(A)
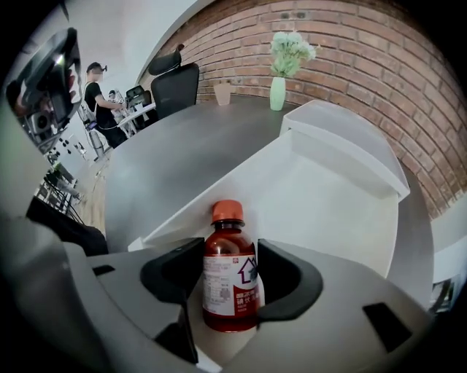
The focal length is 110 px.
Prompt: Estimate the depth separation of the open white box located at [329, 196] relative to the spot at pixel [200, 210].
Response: 2.4 centimetres.

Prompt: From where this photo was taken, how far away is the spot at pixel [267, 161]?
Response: 12.8 centimetres.

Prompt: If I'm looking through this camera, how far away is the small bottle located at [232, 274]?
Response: 6.7 centimetres.

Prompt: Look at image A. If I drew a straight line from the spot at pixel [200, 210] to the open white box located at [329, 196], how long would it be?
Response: 16.3 centimetres.

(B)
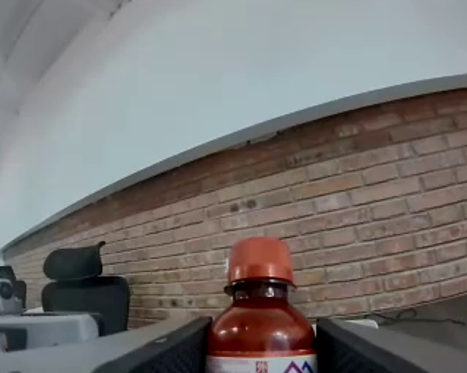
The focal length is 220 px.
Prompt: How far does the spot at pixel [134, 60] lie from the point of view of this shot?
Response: 107.5 centimetres.

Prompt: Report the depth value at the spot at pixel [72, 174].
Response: 122.5 centimetres.

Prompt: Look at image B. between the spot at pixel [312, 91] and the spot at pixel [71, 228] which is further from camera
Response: The spot at pixel [71, 228].

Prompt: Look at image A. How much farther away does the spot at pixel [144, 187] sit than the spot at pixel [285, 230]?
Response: 7.0 centimetres.

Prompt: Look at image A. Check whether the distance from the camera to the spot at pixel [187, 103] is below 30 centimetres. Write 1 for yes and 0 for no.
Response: 0

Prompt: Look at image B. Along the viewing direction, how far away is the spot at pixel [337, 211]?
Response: 66.3 centimetres.

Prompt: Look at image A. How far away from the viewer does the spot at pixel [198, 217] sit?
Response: 10.0 centimetres.

